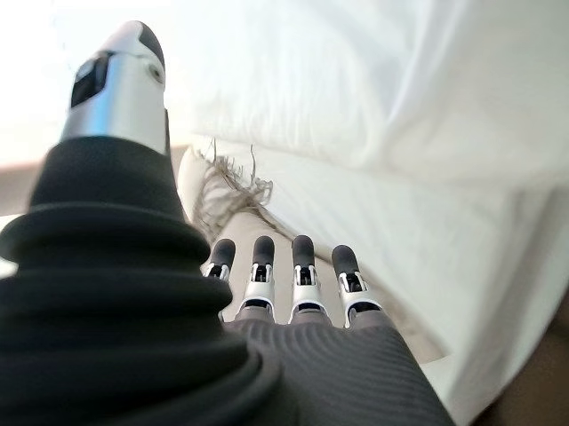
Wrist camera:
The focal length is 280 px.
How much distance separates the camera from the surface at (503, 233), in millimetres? 310
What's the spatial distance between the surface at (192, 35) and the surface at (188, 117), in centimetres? 34.0
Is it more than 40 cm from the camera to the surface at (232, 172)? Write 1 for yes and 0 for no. 1
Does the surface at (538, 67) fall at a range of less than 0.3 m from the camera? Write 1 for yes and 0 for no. 1
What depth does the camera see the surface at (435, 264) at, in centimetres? 36.3
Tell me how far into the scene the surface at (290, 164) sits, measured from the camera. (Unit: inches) 25.1
